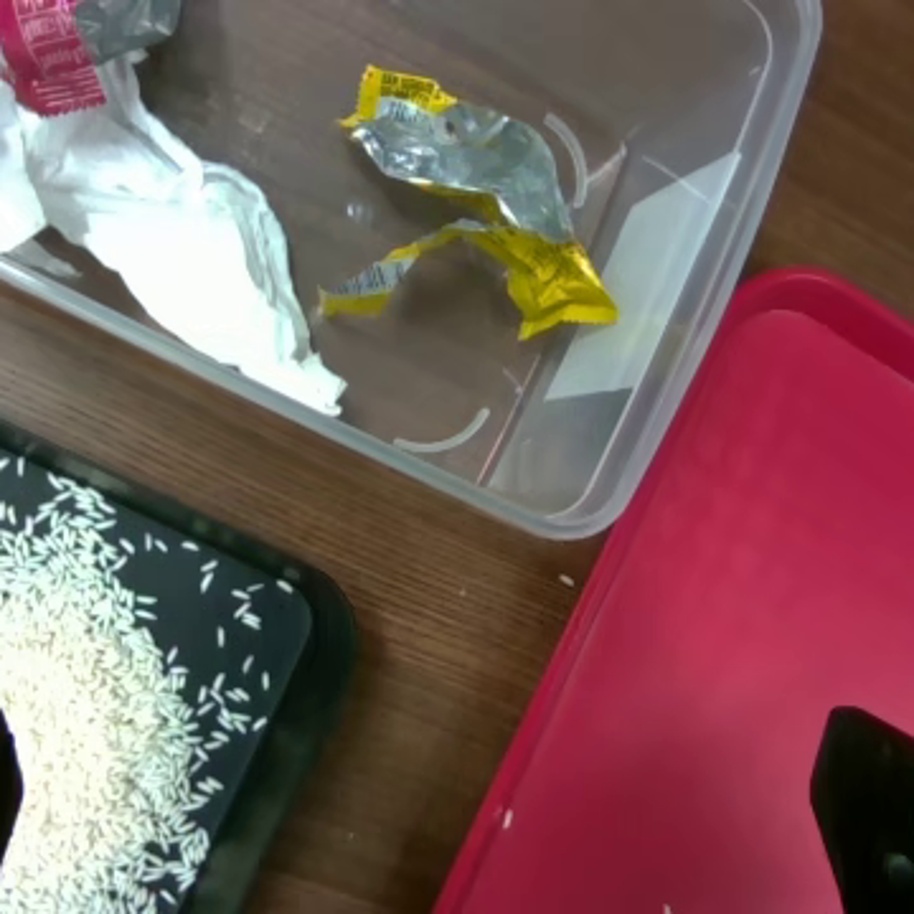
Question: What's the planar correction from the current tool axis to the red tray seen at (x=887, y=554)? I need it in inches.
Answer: Right: 7.7 inches and down: 4.5 inches

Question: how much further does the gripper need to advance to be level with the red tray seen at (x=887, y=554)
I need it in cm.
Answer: 22.2 centimetres

